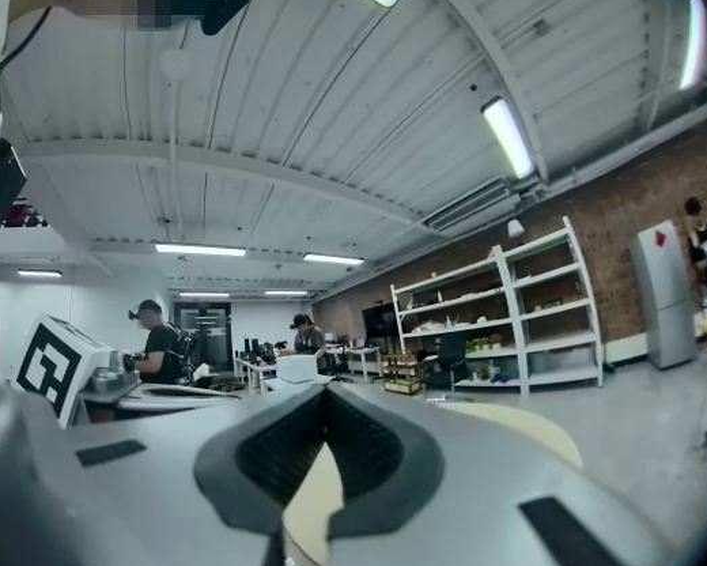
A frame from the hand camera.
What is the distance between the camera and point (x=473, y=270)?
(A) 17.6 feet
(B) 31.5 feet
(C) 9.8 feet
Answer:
(C)
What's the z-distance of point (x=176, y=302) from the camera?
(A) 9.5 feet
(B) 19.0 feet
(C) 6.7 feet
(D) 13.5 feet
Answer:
(D)
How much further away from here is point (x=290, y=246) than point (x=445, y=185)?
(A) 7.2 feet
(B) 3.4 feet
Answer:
(B)
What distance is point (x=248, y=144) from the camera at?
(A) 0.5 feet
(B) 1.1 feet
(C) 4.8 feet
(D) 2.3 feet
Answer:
(C)
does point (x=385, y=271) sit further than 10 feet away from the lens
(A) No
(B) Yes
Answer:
(B)
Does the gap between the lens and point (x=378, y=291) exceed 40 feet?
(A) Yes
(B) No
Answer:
(B)
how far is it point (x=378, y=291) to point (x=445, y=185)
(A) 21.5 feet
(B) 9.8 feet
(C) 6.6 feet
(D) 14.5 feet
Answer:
(B)
